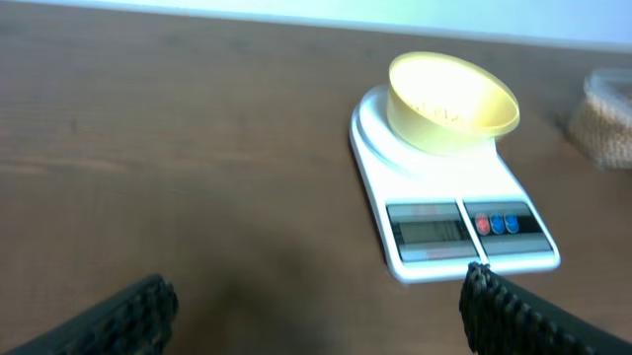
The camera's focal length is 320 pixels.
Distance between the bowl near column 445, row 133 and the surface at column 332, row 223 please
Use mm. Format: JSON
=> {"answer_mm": 116}
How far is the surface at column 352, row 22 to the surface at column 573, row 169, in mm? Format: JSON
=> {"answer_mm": 408}
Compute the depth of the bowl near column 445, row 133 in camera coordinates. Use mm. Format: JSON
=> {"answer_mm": 253}
